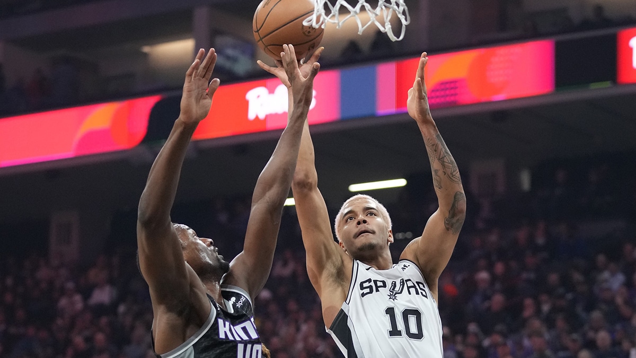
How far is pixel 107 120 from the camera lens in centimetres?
2634

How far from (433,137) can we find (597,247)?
14.3 meters

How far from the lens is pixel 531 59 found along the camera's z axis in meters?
21.1

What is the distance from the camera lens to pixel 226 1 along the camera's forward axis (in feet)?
97.6

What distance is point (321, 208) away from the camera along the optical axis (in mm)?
8258

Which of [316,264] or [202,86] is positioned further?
[316,264]

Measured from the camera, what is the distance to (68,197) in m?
34.7

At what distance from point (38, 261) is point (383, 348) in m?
25.6

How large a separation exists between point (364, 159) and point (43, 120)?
585cm

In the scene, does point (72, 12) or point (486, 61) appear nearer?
point (486, 61)

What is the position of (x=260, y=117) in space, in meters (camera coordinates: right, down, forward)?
(-0.83, -0.89, 24.19)

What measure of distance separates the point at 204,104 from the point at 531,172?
23159 mm

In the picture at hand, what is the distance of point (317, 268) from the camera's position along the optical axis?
323 inches

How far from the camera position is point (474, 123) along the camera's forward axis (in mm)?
26000

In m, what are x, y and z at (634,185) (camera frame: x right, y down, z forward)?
(4.56, 0.10, 24.14)

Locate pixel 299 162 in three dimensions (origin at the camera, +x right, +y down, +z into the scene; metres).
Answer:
(-0.09, -0.08, 8.27)

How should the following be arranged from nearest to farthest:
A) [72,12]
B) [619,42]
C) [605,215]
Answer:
1. [619,42]
2. [605,215]
3. [72,12]

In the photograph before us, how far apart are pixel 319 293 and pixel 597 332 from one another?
10.4 meters

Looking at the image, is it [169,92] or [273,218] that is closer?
[273,218]

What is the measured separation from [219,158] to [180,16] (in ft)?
16.9

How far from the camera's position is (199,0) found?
104 ft

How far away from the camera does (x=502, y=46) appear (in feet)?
70.0

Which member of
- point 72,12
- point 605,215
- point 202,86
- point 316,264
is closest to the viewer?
point 202,86
